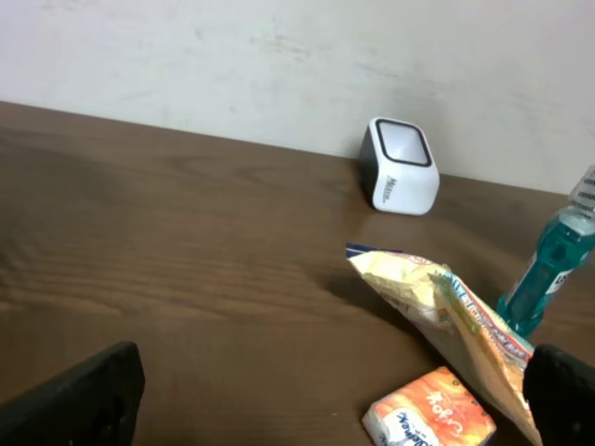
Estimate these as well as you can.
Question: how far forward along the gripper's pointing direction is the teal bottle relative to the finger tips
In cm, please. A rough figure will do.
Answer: Looks like 21 centimetres.

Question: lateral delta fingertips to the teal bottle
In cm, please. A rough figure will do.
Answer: Roughly 19 centimetres right.

